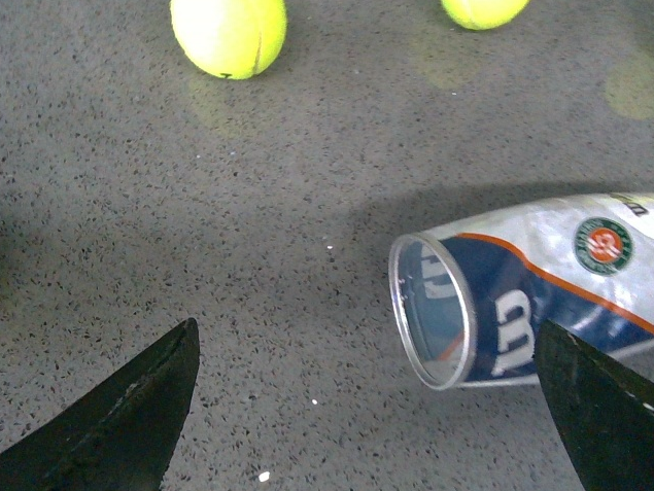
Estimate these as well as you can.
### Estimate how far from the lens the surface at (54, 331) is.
around 197 mm

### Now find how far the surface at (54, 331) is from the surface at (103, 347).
around 25 mm

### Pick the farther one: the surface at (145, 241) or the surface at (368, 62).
the surface at (368, 62)

